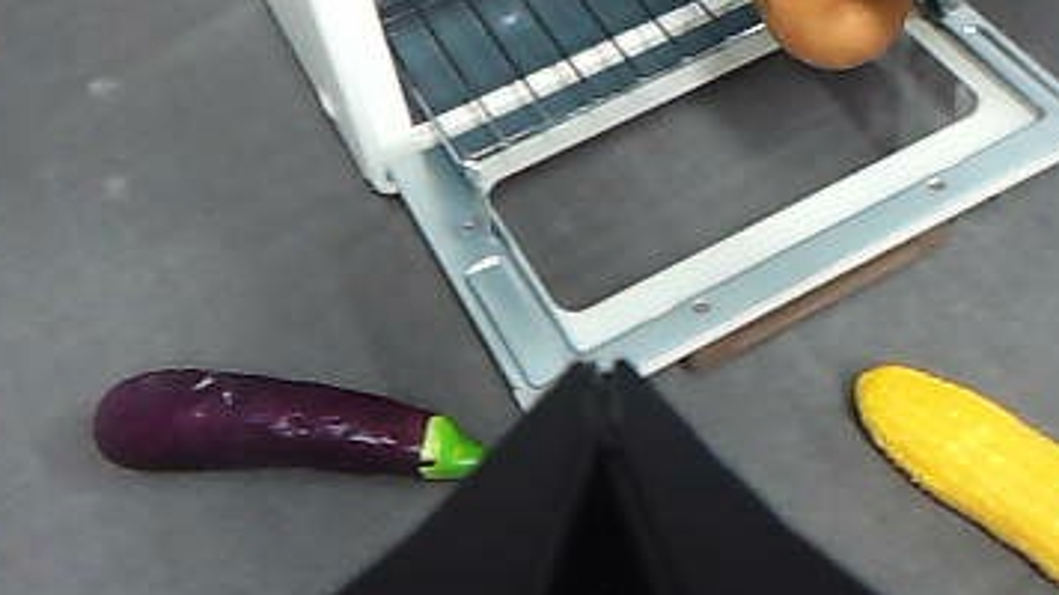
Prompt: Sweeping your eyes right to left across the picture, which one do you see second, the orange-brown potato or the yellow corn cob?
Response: the orange-brown potato

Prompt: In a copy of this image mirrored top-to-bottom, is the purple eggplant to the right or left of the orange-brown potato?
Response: left

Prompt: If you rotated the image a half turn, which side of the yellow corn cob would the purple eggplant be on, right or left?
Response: right

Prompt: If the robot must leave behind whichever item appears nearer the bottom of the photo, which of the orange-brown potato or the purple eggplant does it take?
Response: the orange-brown potato

